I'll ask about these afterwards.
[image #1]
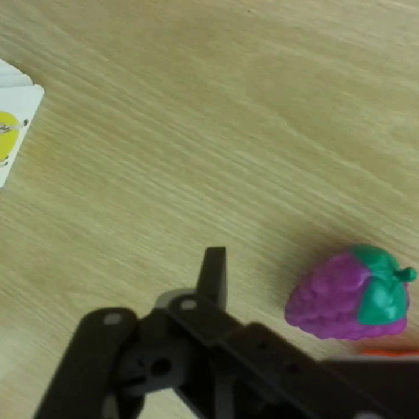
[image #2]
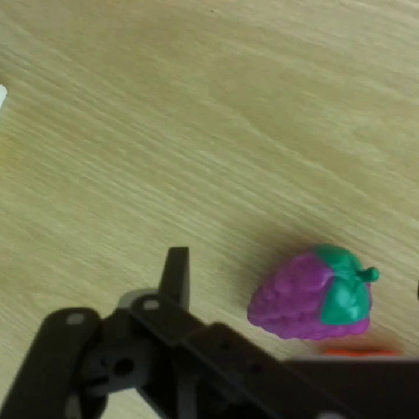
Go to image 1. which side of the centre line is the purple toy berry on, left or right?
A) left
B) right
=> B)
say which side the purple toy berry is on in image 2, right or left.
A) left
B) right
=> B)
